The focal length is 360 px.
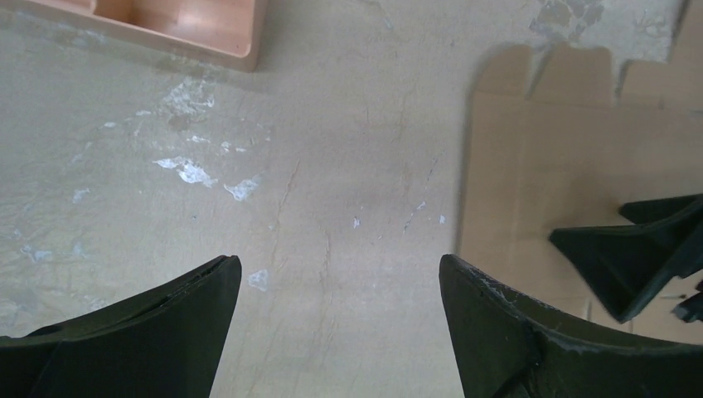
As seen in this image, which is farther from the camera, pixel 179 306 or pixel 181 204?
pixel 181 204

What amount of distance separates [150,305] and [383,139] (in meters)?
0.21

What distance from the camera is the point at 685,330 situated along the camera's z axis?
0.36 metres

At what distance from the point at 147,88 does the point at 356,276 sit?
7.87 inches

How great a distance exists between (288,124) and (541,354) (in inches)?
8.84

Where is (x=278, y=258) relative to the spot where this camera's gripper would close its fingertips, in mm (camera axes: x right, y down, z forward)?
(-51, 17, 121)

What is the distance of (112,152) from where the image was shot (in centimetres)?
23.7

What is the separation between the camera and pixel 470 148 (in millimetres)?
287

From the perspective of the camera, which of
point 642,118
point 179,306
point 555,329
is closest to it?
point 555,329

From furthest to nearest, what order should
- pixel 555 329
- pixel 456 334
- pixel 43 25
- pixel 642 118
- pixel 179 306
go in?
pixel 642 118 → pixel 43 25 → pixel 456 334 → pixel 179 306 → pixel 555 329

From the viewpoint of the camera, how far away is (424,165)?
28.1 cm

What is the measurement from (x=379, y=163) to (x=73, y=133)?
0.684ft

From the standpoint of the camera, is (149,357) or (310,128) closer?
(149,357)

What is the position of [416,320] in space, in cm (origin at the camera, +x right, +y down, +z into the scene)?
(5.0, 9.9, 29.9)

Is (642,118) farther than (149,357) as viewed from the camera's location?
Yes

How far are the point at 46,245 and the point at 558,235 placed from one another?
373 millimetres

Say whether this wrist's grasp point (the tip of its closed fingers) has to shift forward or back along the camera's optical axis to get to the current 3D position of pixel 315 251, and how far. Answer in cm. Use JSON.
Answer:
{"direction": "forward", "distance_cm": 12.6}

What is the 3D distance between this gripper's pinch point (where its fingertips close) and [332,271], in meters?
0.13

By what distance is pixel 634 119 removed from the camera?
0.31 metres

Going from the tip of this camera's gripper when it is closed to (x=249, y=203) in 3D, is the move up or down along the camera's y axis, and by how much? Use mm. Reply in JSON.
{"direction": "up", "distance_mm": 24}

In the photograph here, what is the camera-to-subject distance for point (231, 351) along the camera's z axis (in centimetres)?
27.2

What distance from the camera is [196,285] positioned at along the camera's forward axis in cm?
10.6

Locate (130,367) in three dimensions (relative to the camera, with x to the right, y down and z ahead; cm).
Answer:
(-4.8, 3.5, 7.5)

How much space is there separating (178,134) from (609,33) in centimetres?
35.4

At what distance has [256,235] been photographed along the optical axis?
0.26 metres

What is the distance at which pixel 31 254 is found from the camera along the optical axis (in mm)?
236

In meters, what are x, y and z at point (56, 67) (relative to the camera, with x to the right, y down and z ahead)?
(-0.191, -0.086, 0.224)
